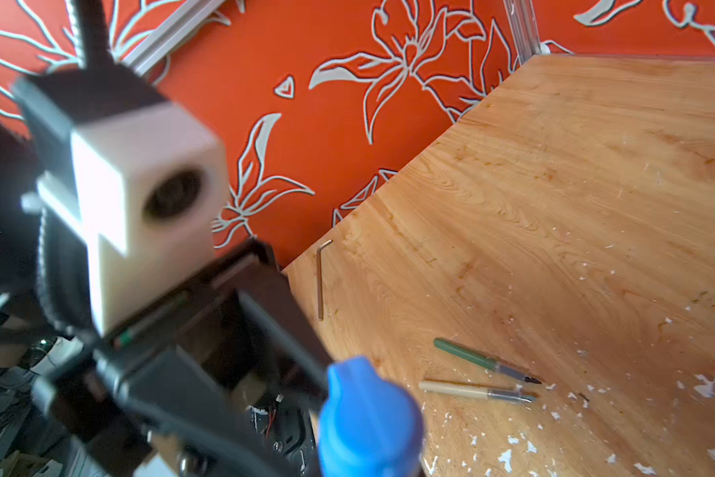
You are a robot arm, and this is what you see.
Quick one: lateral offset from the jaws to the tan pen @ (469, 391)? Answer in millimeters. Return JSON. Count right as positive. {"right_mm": 115}
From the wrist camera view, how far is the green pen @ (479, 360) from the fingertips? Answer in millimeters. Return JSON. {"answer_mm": 304}
